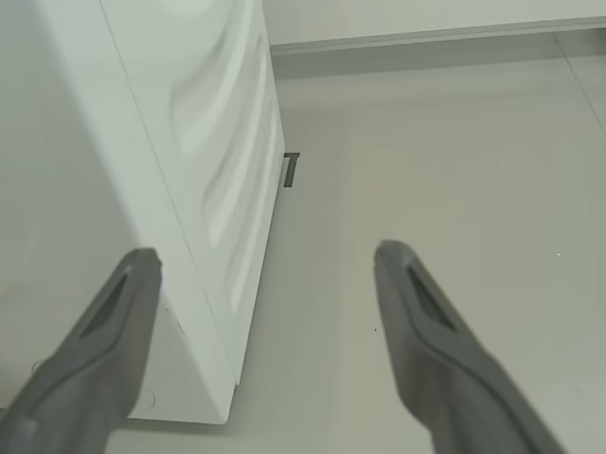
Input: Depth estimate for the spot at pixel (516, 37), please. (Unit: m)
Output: 0.866 meters from the camera.
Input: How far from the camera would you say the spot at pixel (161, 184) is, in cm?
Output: 33.2 centimeters, roughly.
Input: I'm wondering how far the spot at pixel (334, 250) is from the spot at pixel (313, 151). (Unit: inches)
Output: Estimated: 6.9 inches.
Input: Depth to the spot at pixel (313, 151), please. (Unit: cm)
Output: Roughly 73.3 centimeters.
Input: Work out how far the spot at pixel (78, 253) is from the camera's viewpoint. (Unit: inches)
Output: Estimated at 12.7 inches.
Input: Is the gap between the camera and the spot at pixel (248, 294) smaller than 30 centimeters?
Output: No
